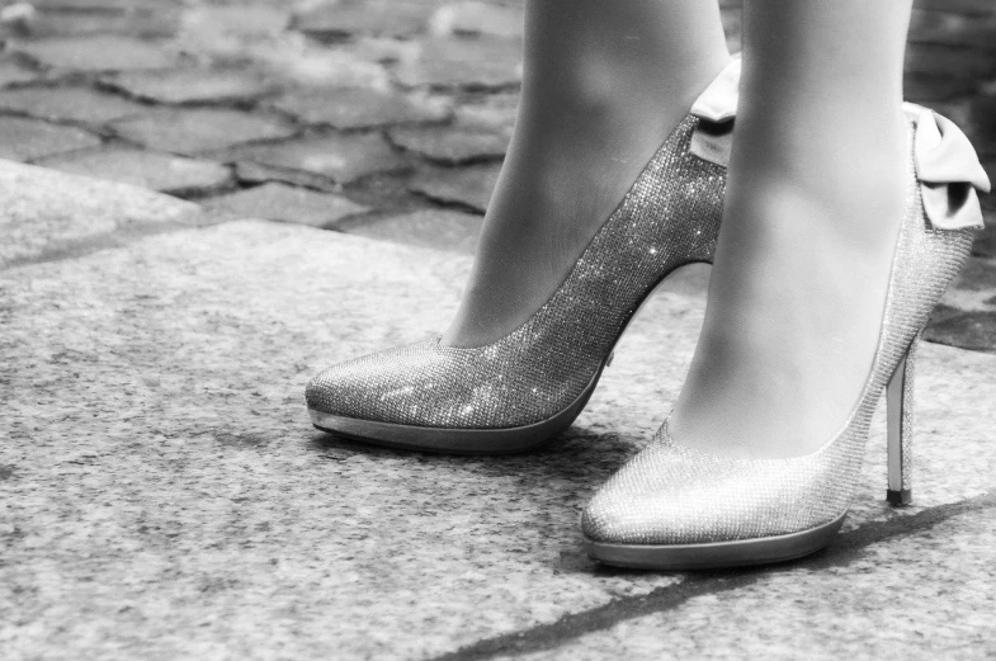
What's the straight distance from the shoe bow at (947, 171) over to the glittery high heel shoe at (821, 481) (m)? Tell me briefly. ~0.147 m
Distance of the glittery high heel shoe at (821, 481) from the lens (m)? Tell me briefly. About 0.863 m.
